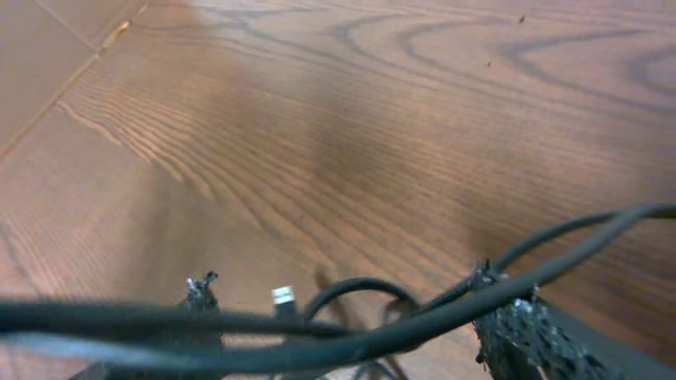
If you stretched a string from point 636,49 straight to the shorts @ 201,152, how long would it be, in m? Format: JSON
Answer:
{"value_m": null}
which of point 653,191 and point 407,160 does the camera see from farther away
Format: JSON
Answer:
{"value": "point 407,160"}
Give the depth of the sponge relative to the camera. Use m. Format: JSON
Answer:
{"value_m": null}
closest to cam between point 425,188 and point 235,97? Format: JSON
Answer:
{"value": "point 425,188"}
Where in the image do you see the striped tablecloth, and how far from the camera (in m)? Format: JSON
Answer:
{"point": null, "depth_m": null}
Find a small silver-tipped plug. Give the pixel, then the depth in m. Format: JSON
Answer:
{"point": [282, 298], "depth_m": 0.274}
